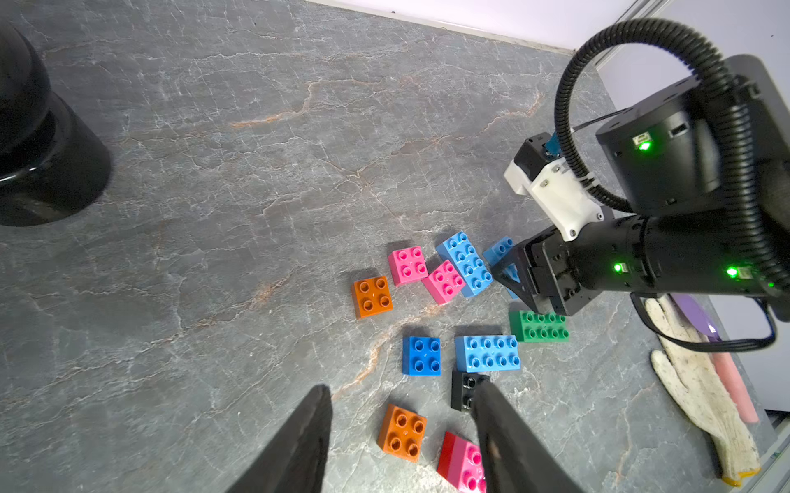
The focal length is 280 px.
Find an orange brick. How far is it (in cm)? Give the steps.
Pixel: (402, 433)
Endpoints: (382, 426), (422, 440)
Apparent size = √((422 − 382)² + (440 − 426)²) = 42 px
Actual size ≈ 3.7 cm
Distance = focal length × actual size / apparent size = 280 × 3.7 / 42 = 24.7 cm
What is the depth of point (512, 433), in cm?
7.0
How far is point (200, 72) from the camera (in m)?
0.292
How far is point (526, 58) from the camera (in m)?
0.523
